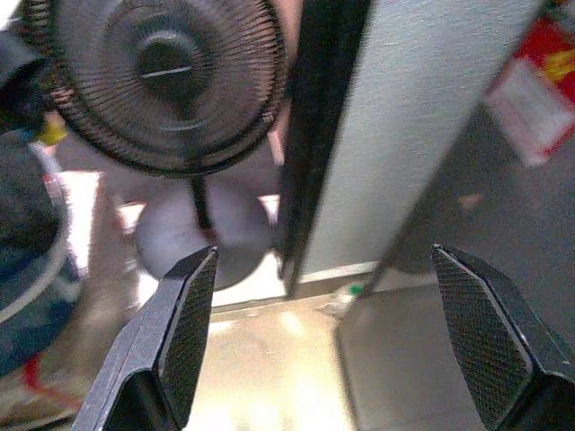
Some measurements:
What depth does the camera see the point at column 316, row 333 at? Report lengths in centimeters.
Roughly 83.9 cm.

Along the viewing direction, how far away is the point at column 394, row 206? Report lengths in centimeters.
Its depth is about 68.6 cm.

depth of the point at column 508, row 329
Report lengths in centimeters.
Maybe 7.5 cm.

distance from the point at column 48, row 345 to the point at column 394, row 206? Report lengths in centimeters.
The distance is about 59.7 cm.

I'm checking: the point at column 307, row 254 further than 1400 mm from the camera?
No

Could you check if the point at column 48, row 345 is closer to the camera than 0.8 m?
Yes

